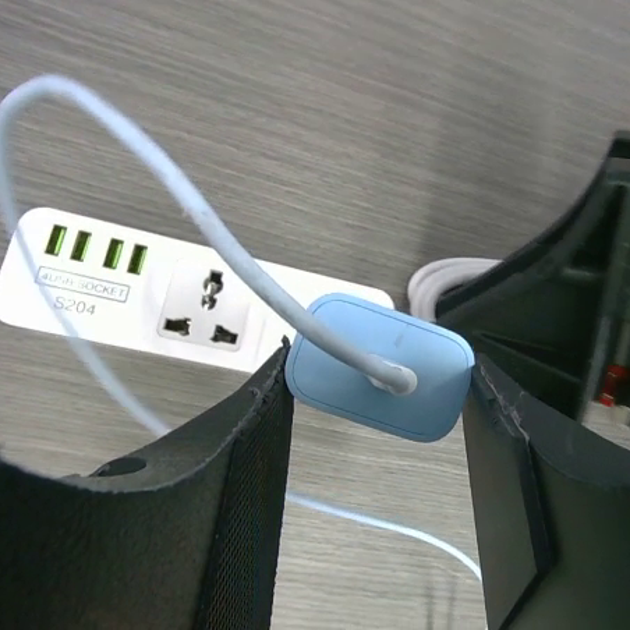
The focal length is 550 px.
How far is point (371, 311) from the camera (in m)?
0.127
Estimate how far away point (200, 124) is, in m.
0.270
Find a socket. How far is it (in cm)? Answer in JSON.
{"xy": [137, 289], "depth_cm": 24.9}
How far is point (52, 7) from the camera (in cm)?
25.9
